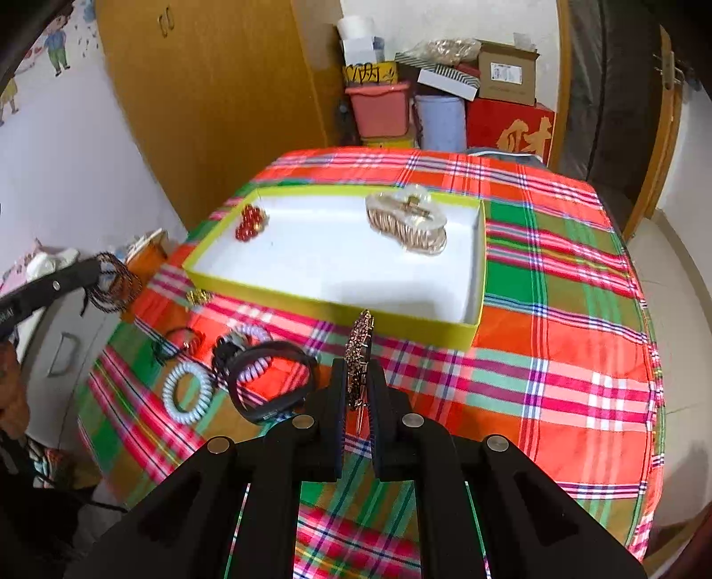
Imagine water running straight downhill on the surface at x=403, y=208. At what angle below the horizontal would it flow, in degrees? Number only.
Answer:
7
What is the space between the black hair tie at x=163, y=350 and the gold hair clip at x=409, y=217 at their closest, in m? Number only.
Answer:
0.193
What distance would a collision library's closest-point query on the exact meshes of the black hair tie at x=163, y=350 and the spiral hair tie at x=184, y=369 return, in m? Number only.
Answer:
0.013
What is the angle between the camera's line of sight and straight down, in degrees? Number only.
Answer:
41
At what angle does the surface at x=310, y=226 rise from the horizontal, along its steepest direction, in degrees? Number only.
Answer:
1
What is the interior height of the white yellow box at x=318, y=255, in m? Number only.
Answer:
0.029
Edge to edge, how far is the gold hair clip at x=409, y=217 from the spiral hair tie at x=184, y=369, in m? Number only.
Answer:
0.198
